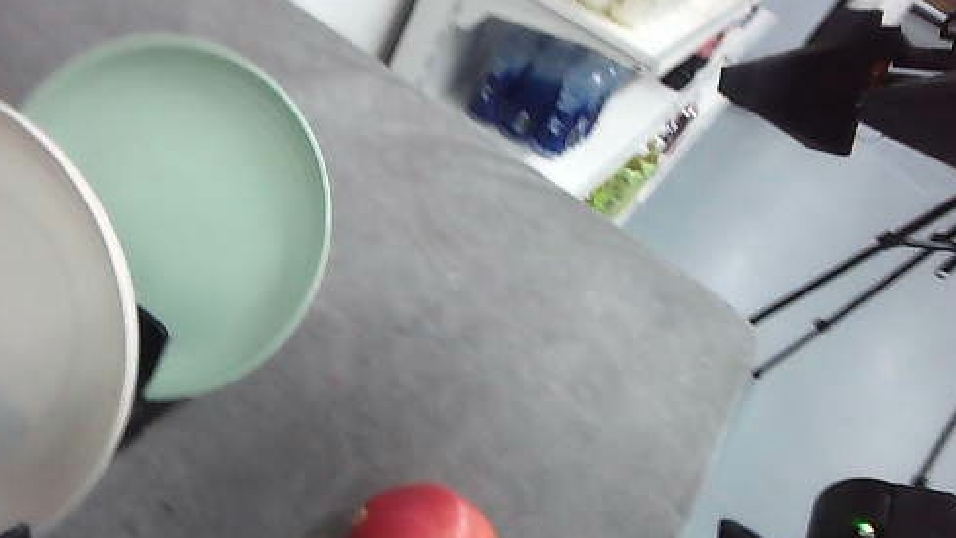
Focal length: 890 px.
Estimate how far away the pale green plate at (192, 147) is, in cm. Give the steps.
True span ≈ 19.7 cm
Opposite edges: (132, 38), (268, 357)
Span in the image = √((268 - 132)² + (357 - 38)²) = 347 px
Depth = focal length × true span / span in the image = 890 × 19.7 / 347 = 50.5 cm
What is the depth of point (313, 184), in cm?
49.5
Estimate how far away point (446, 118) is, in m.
0.99
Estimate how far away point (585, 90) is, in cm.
176.9
